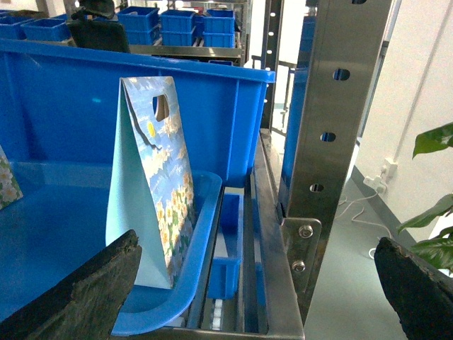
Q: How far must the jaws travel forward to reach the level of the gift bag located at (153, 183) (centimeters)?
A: 9.2 cm.
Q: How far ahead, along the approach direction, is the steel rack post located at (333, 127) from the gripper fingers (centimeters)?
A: 14.4 cm.
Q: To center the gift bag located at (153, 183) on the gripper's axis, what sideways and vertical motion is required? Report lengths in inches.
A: Left: 2.6 in, down: 1.3 in.
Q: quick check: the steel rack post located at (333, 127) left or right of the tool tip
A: Right.
